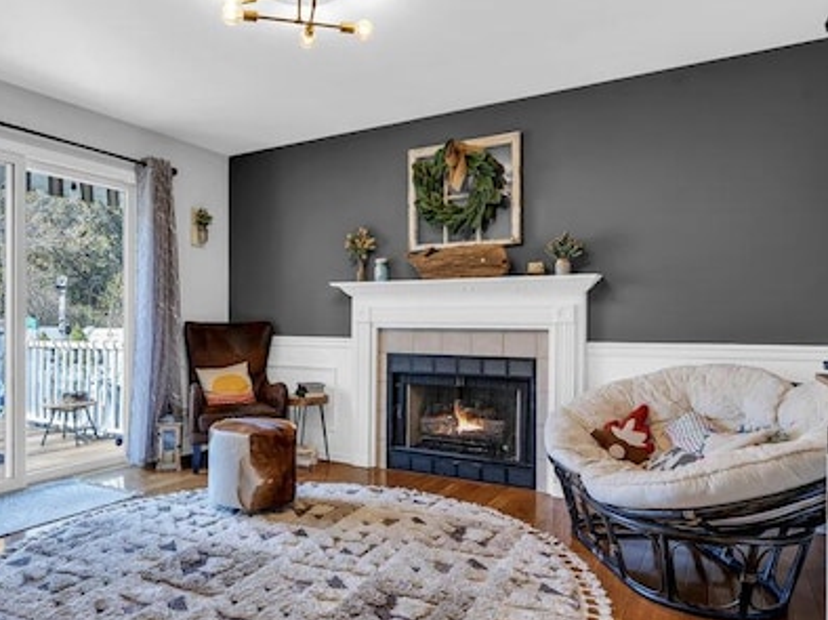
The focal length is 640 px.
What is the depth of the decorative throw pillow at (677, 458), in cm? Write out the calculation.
Opposite edges: (647, 470), (698, 450)
True size ≈ 25.3 cm
Size in pixels = √((698 − 647)² + (470 − 450)²) = 55 px
Distance from the camera = focal length × true size ÷ size in pixels = 640 × 25.3 ÷ 55 = 294.4 cm
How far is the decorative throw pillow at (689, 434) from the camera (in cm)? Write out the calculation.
Opposite edges: (666, 431), (712, 431)
True size ≈ 23.1 cm
Size in pixels = 712 − 666 = 46 px
Distance from the camera = focal length × true size ÷ size in pixels = 640 × 23.1 ÷ 46 = 321.4 cm
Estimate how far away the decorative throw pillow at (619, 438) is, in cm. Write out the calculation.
Opposite edges: (591, 436), (648, 406)
True size ≈ 32.6 cm
Size in pixels = √((648 − 591)² + (436 − 406)²) = 64 px
Distance from the camera = focal length × true size ÷ size in pixels = 640 × 32.6 ÷ 64 = 326.0 cm
